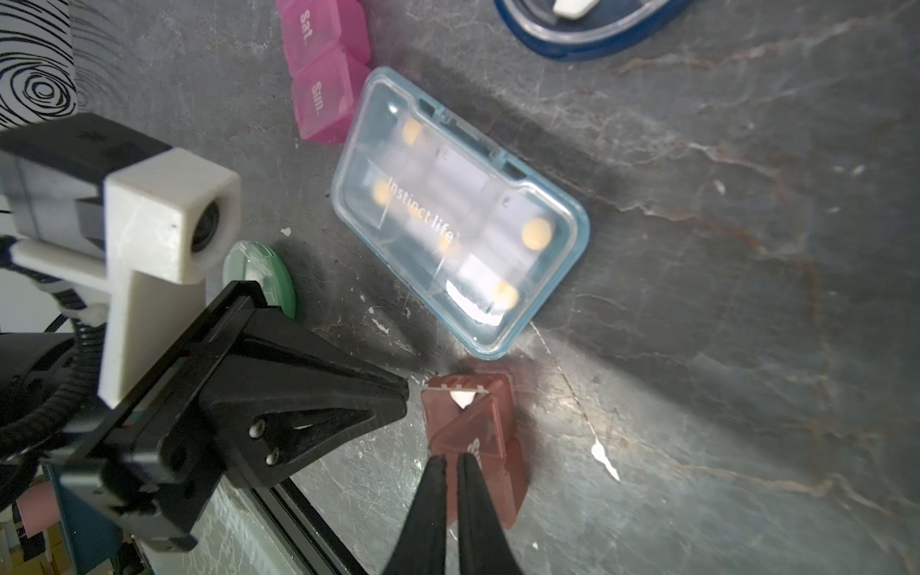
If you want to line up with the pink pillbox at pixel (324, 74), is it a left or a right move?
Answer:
left
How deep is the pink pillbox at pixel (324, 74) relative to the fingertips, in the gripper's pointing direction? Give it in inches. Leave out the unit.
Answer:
4.4
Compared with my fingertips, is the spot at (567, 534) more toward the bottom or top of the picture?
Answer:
bottom
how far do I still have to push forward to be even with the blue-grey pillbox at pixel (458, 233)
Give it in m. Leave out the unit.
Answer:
0.075
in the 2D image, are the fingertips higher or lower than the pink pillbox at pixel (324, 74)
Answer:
lower
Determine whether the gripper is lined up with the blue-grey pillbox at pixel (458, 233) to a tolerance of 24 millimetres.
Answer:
no
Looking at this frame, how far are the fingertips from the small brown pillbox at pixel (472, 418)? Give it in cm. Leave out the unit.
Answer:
4.1
